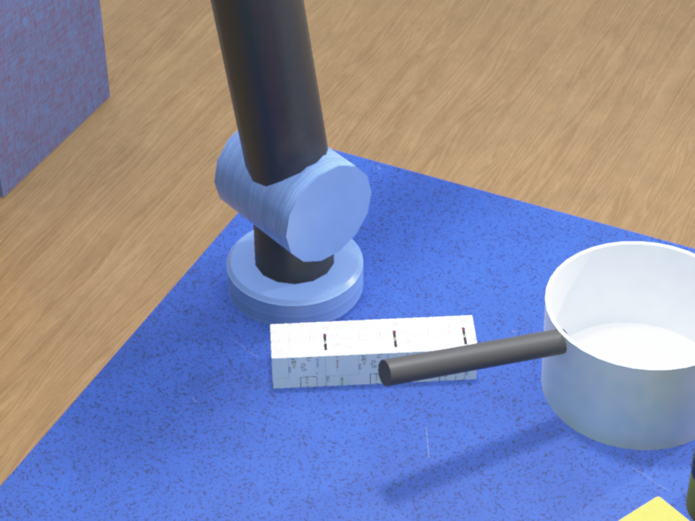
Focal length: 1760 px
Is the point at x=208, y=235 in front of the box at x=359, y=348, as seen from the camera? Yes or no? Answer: No.
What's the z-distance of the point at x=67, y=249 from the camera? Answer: I'd say 2.80 m.
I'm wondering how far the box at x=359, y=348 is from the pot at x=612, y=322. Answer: My estimate is 0.25 m.
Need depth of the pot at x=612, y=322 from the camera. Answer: The pot at x=612, y=322 sits about 1.62 m away.
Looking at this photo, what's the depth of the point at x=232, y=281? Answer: I'd estimate 1.63 m.
